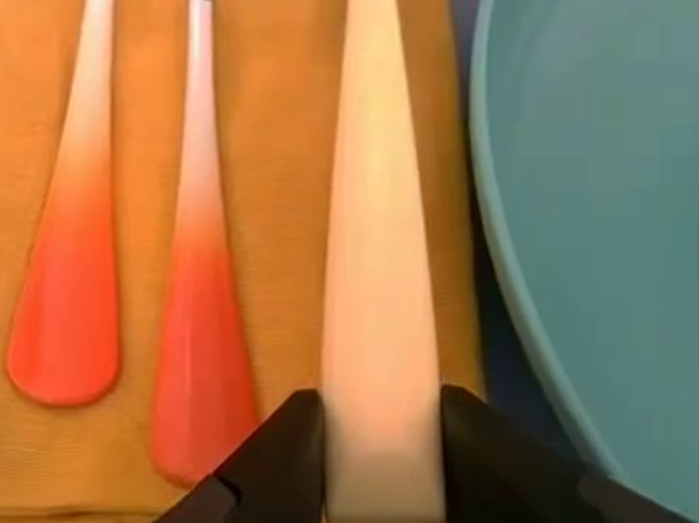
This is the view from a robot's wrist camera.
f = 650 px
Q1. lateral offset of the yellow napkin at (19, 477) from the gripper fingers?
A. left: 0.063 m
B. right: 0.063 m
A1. A. left: 0.063 m

